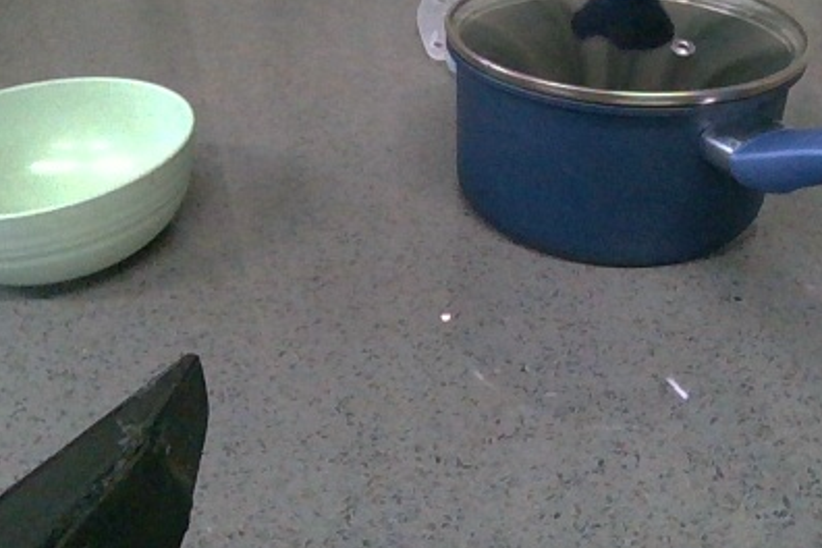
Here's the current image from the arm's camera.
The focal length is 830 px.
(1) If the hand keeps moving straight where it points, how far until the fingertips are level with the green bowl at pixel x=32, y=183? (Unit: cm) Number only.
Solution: 28.7
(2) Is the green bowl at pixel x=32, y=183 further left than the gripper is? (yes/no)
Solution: Yes
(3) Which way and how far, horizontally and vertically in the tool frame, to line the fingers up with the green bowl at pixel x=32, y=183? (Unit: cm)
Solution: left 22.8, then down 13.5
